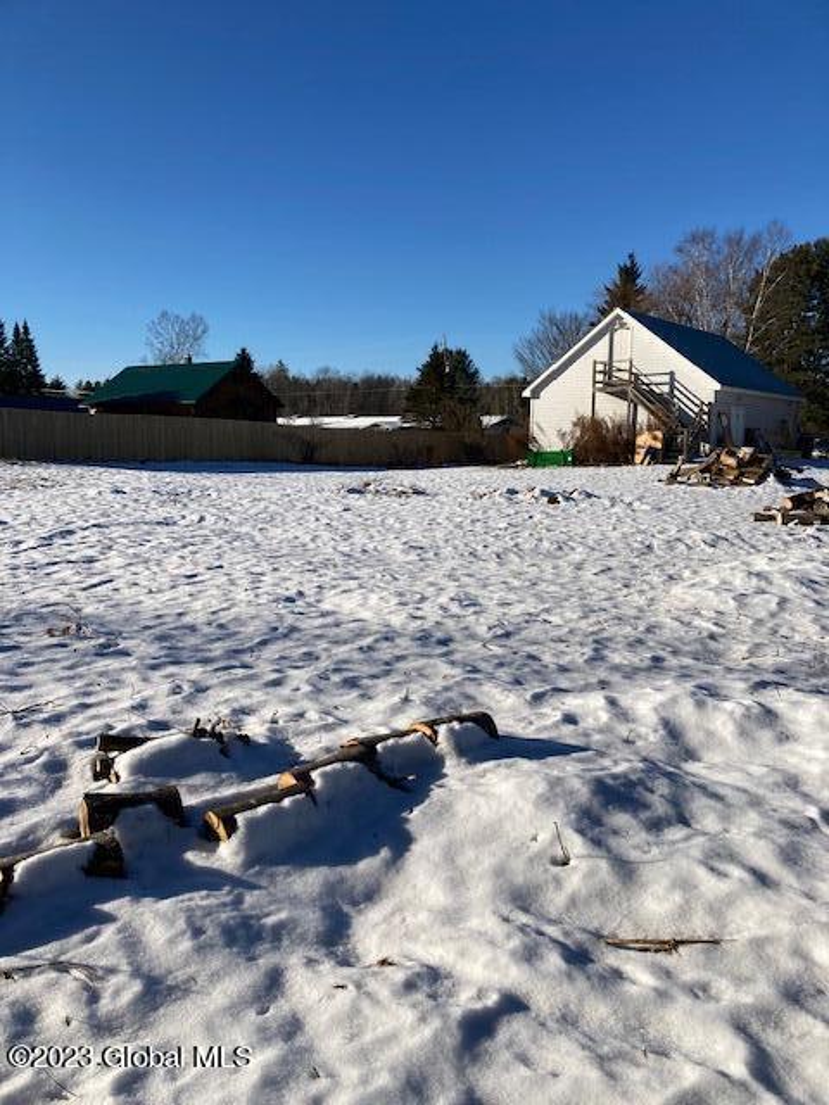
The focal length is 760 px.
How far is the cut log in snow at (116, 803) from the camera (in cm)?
280.5
